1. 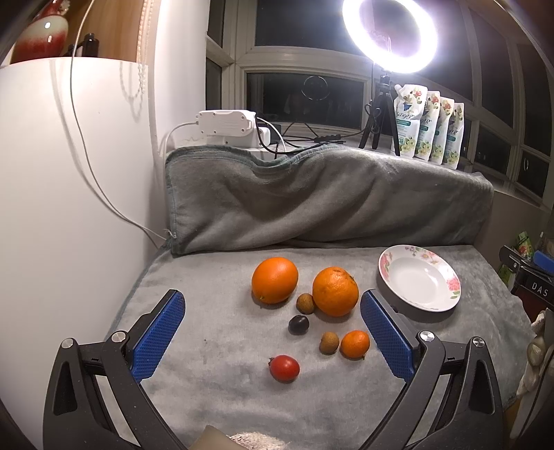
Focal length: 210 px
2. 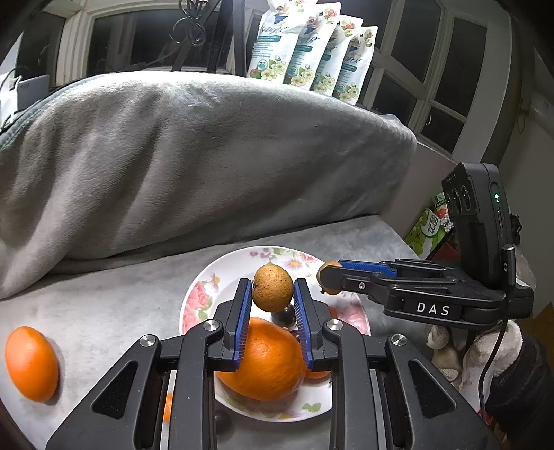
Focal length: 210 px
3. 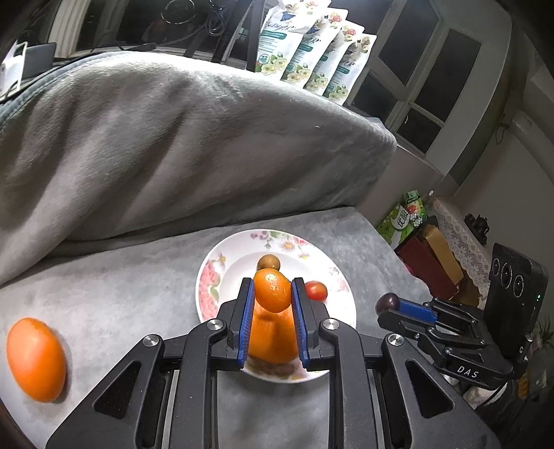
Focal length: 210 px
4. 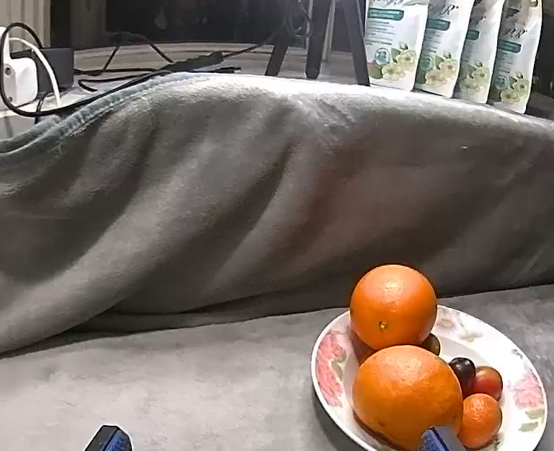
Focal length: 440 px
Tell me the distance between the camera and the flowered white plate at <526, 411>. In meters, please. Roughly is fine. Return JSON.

{"value_m": 0.26}

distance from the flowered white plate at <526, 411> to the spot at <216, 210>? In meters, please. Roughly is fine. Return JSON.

{"value_m": 0.27}

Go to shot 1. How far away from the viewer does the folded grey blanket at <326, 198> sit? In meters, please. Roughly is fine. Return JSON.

{"value_m": 0.38}

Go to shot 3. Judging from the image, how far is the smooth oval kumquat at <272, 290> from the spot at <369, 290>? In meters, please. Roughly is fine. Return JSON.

{"value_m": 0.24}

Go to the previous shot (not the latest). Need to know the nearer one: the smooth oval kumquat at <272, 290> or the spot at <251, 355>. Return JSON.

{"value": "smooth oval kumquat at <272, 290>"}

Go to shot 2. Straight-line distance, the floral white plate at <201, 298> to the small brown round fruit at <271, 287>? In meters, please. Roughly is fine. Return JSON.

{"value_m": 0.09}

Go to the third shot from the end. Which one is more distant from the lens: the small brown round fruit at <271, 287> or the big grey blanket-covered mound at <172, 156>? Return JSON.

{"value": "big grey blanket-covered mound"}

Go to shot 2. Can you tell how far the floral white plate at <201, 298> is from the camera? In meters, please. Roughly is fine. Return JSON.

{"value_m": 0.18}

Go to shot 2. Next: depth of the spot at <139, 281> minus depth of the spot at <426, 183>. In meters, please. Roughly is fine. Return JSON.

{"value_m": -0.29}

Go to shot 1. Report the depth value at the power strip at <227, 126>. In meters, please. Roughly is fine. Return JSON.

{"value_m": 0.37}

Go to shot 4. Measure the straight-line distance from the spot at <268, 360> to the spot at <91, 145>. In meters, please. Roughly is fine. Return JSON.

{"value_m": 0.21}

